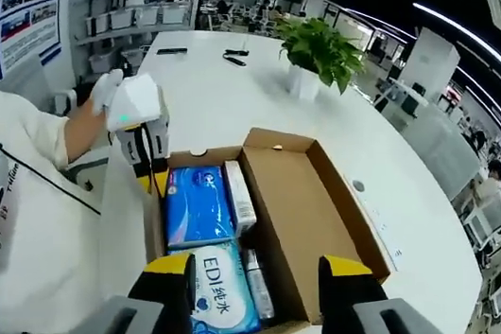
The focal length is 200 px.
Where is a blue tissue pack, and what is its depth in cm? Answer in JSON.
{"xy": [199, 219], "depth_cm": 27.6}
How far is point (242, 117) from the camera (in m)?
0.565
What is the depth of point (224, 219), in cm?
28.9
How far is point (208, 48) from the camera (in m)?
0.983
